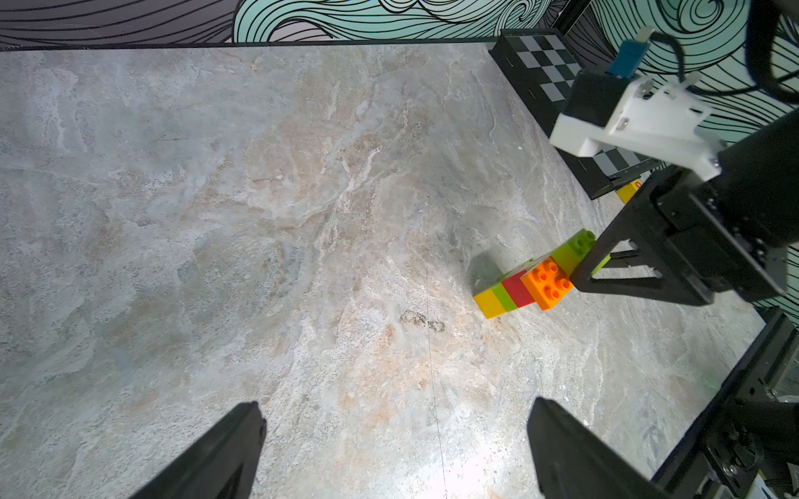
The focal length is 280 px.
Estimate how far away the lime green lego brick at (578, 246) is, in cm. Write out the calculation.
Real size ≈ 4.7 cm
Edges: (559, 266), (592, 233)
Apparent size = sqrt((592 - 559)^2 + (266 - 233)^2) = 47 px
Depth = focal length * real size / apparent size = 280 * 4.7 / 47 = 28.0 cm
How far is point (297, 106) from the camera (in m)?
0.391
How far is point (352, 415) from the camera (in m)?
0.272
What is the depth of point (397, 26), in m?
0.524
